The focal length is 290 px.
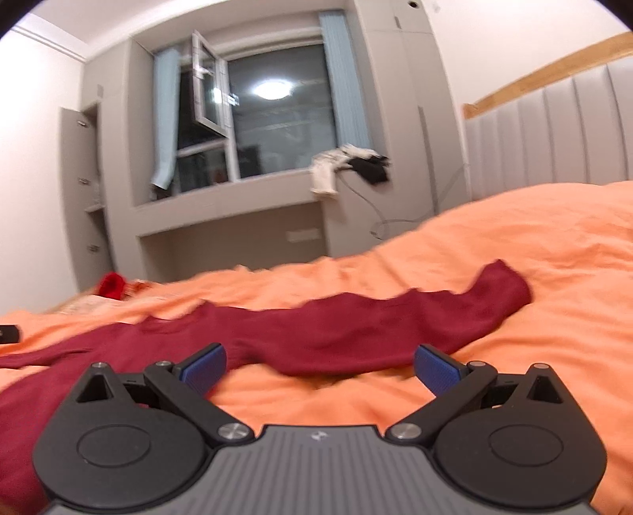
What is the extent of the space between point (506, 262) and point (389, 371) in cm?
23.9

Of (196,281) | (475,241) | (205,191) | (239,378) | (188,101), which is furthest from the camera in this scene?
(188,101)

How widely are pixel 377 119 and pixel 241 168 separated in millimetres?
1339

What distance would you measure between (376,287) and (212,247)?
7.047ft

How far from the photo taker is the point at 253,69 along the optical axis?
2308 millimetres

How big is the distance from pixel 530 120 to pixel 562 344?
3.425 ft

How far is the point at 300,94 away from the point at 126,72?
64.79 inches

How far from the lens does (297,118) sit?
98.35 inches

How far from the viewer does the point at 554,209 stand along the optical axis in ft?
1.12

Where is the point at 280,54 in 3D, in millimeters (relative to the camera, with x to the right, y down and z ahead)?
(-401, -2168, 2280)

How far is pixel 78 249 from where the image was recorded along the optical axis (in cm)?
168.3

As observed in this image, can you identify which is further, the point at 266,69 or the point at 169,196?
the point at 266,69

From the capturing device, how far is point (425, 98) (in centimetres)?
167.8

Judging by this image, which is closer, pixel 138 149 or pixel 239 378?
pixel 239 378

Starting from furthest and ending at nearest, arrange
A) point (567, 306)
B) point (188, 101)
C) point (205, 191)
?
point (188, 101)
point (205, 191)
point (567, 306)

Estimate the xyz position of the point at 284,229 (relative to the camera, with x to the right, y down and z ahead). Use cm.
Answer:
(-29.9, -36.2, 237.2)

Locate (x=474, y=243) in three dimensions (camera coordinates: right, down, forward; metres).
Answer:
(0.253, -0.050, 0.430)

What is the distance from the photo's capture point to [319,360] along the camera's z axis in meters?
0.34

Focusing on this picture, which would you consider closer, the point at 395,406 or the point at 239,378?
the point at 395,406

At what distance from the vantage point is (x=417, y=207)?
1819mm

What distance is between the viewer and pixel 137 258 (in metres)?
1.85

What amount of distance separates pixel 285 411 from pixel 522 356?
0.765ft

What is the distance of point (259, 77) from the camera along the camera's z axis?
234.7 cm
